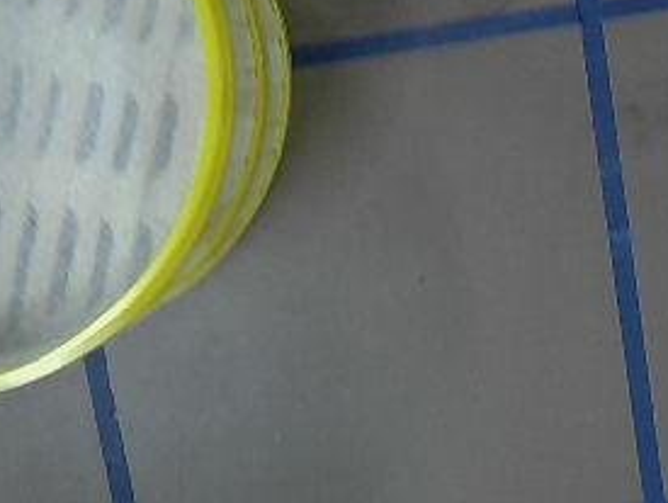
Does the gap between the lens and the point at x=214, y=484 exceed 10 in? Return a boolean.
true
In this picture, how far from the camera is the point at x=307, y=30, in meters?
0.492 m
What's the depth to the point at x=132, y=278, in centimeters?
43.0 cm
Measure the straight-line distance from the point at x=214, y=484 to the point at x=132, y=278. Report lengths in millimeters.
152 mm
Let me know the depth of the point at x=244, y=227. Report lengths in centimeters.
47.6 cm
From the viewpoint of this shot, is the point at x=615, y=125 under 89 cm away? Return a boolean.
true
